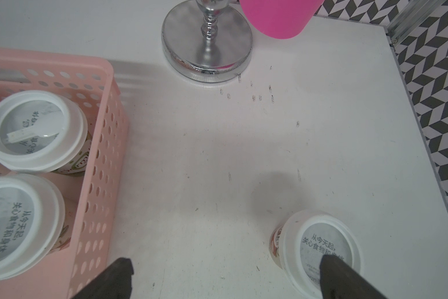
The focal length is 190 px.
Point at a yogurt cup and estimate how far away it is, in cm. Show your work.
Pixel: (58, 154)
Edges: (35, 172), (39, 90)
Apparent span = √((39 - 35)² + (172 - 90)²) = 82 px
Actual span ≈ 6.9 cm
Depth = focal length · actual span / apparent span = 190 · 6.9 / 82 = 16.0 cm
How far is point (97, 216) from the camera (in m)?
0.173
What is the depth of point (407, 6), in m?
0.400
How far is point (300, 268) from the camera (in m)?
0.162
